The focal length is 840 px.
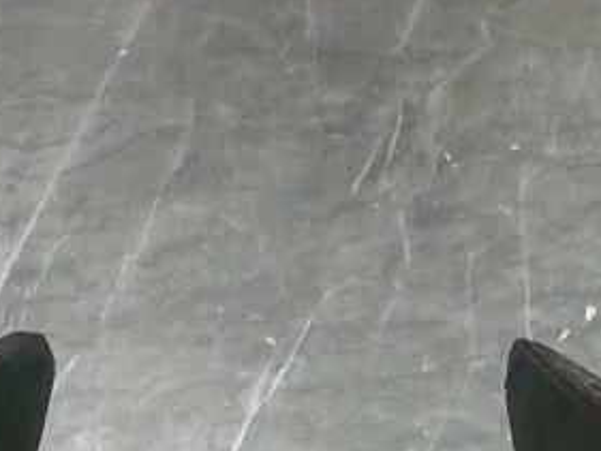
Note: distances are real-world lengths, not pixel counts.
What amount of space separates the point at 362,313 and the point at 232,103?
3.65 inches

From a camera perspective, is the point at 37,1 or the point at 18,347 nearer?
the point at 18,347

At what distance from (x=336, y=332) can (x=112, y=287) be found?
0.280 ft

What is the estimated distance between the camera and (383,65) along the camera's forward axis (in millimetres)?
320

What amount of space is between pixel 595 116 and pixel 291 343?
0.148 metres

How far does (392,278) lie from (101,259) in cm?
10.9

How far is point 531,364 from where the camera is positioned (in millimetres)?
135

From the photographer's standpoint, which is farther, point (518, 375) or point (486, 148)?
point (486, 148)

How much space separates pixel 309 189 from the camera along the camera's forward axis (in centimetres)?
31.6

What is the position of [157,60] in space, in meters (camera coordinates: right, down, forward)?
(-0.053, -0.060, 0.311)

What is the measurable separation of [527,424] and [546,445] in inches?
0.40

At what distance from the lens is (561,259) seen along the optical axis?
327 mm

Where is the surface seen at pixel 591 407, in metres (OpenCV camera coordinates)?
(0.039, 0.024, 0.110)

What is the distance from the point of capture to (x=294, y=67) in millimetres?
316

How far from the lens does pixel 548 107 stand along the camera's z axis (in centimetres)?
32.7

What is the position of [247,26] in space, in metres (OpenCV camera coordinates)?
(-0.020, -0.074, 0.315)

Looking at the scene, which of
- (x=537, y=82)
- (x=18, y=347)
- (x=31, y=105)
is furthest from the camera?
(x=537, y=82)

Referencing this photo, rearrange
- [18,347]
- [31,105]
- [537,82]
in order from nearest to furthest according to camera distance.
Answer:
[18,347], [31,105], [537,82]

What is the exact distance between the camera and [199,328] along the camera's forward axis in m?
0.311

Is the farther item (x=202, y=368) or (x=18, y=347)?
(x=202, y=368)

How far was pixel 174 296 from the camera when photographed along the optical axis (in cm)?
31.0

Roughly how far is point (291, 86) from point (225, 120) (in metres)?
0.028

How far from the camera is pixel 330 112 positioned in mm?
318
